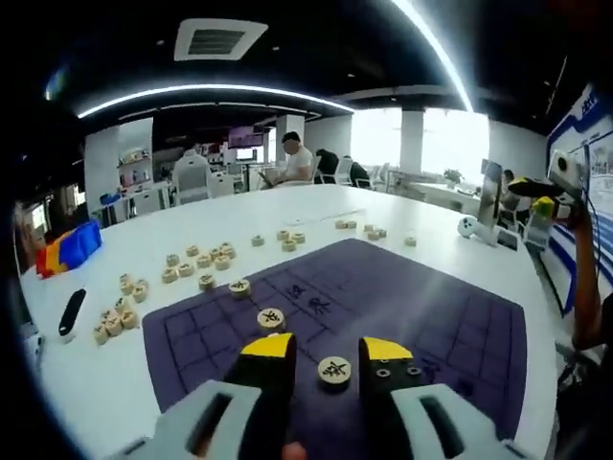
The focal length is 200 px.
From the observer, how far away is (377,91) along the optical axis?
3.465 meters

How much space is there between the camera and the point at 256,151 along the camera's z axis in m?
2.910

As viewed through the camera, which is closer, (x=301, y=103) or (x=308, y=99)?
(x=308, y=99)

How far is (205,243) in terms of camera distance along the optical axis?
368 mm

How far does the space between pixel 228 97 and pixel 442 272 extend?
5.349 metres

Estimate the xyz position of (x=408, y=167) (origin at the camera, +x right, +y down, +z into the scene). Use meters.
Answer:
(2.159, -1.962, 4.388)

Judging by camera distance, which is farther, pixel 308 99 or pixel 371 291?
pixel 308 99

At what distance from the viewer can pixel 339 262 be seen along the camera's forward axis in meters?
0.322

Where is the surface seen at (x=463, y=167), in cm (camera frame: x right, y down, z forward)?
(316.2, -177.0, 342.7)

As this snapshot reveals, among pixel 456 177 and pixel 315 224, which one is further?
pixel 456 177

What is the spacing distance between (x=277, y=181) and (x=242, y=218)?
208.2cm

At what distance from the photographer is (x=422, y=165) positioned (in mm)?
4137

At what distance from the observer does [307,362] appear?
0.501 ft

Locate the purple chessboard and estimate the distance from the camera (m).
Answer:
(421,307), 0.218 m

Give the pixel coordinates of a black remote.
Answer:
[72, 311]

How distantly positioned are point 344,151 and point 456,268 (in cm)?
599.8

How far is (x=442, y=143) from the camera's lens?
3.582 metres

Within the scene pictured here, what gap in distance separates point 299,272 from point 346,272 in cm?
6.8

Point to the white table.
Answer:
(134, 374)

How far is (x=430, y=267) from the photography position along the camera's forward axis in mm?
308
